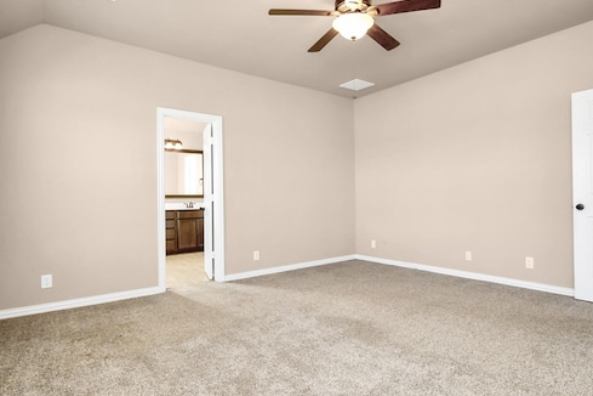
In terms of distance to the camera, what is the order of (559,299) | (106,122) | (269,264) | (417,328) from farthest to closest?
(269,264), (106,122), (559,299), (417,328)

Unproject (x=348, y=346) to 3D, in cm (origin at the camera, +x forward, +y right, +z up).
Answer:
(253, 38, -106)

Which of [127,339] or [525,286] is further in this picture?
[525,286]

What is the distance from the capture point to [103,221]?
3906mm

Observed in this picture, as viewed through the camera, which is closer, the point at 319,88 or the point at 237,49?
the point at 237,49

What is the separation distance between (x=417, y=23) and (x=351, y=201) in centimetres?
315

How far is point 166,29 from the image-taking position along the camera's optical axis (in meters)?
3.63

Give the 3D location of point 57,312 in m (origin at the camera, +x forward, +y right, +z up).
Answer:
(3.57, -2.20, -1.06)

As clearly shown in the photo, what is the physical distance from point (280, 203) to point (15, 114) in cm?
299

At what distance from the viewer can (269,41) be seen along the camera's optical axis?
12.6 ft

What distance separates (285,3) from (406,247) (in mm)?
3586

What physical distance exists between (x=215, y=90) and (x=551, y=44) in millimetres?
3869

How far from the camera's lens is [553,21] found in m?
3.21

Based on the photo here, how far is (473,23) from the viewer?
3301 mm

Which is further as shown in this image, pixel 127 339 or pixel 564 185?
pixel 564 185

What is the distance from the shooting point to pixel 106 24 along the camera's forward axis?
358 cm

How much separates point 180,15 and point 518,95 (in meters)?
3.63

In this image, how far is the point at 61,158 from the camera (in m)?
3.70

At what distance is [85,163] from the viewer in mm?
3819

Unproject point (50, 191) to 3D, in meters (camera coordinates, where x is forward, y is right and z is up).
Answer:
(3.64, -2.32, 0.07)

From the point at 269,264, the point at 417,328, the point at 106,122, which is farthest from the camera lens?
the point at 269,264

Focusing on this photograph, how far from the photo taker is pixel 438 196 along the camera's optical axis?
185 inches

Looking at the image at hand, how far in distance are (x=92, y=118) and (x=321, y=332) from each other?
3.12 metres
